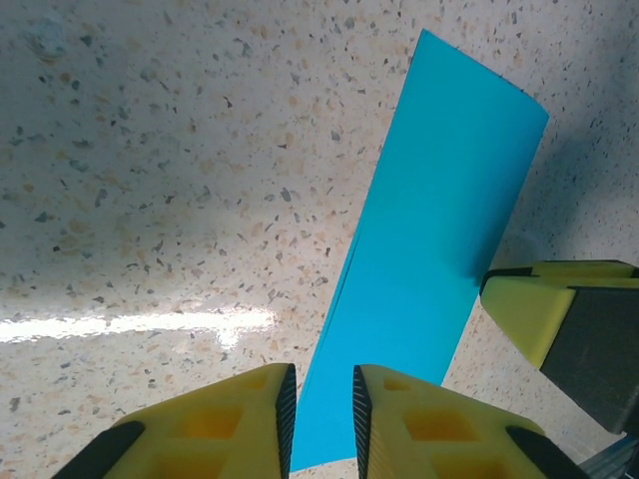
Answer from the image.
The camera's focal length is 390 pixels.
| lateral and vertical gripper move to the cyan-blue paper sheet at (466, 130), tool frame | 2.4 in to the right and 1.5 in up |
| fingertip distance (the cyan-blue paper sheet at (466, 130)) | 4.9 in |
